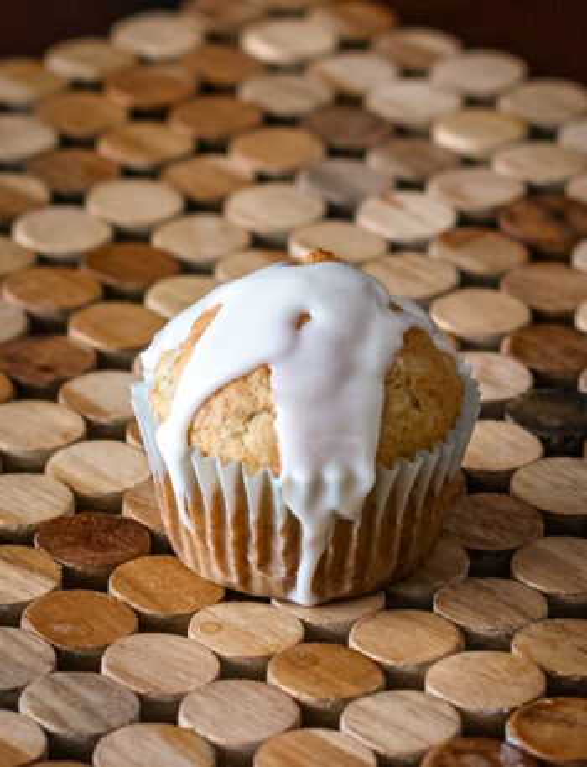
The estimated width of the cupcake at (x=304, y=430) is 0.066 meters.
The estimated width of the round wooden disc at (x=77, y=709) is 0.022 meters.
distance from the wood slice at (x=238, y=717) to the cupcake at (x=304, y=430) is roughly 0.057 meters
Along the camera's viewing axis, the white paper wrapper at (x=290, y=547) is 0.630 meters out.
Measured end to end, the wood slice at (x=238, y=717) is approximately 0.023 meters.
